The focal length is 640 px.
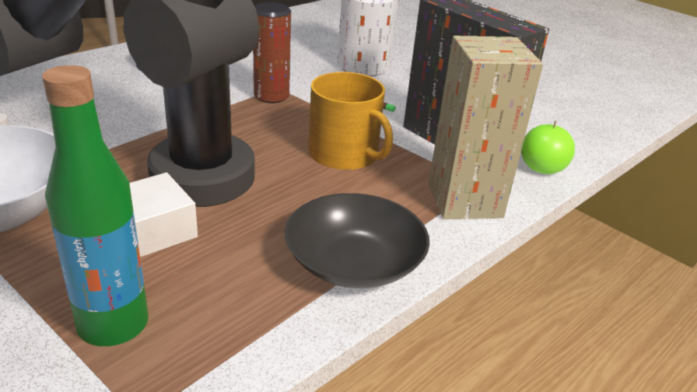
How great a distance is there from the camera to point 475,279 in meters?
1.56

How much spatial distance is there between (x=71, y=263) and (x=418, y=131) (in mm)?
519

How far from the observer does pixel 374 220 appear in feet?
2.24

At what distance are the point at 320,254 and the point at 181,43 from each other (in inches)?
9.63

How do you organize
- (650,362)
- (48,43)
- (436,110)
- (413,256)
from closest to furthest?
(413,256) < (48,43) < (436,110) < (650,362)

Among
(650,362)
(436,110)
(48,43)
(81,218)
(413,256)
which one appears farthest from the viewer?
(650,362)

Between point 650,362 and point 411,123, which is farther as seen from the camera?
point 650,362

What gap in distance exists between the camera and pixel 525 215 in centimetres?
74.1

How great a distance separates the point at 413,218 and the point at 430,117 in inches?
9.29

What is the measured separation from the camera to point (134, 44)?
2.083 ft

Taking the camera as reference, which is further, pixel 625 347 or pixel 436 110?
pixel 625 347

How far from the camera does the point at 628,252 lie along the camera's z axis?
1.70 m

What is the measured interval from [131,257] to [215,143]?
220mm

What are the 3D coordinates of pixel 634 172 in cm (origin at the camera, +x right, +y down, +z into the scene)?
(75.4, -6.3, 168.5)

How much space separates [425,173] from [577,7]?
0.87m

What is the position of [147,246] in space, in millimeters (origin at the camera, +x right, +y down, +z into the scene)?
(-198, 49, 629)

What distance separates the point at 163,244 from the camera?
0.64 m

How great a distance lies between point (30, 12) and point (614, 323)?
1.33m

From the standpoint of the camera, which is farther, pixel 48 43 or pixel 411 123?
pixel 411 123

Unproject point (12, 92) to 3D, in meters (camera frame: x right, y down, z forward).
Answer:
(-0.476, -0.146, 0.905)

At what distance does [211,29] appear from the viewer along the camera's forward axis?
24.12 inches

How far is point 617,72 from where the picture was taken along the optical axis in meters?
1.13

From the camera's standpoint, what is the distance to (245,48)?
0.67 m
